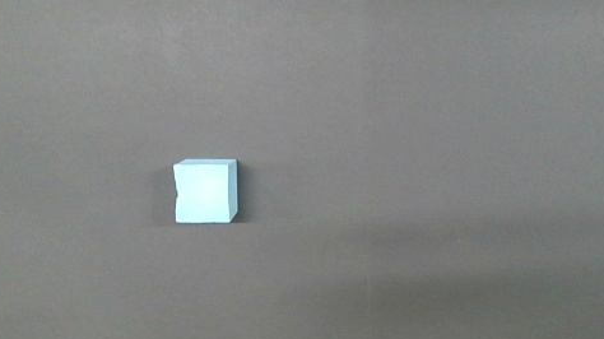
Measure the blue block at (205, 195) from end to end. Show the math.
Actual size ≈ 6.7 cm
Edges: (205, 159), (205, 222)
Apparent size = 222 - 159 = 63 px
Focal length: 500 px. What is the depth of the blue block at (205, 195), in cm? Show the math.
Depth = focal length × actual size / apparent size = 500 × 6.7 / 63 = 53.2 cm
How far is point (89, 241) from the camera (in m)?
0.598
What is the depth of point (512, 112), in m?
0.568
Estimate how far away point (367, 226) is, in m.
0.597
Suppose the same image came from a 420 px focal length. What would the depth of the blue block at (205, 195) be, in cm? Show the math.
Depth = focal length × actual size / apparent size = 420 × 6.7 / 63 = 44.7 cm
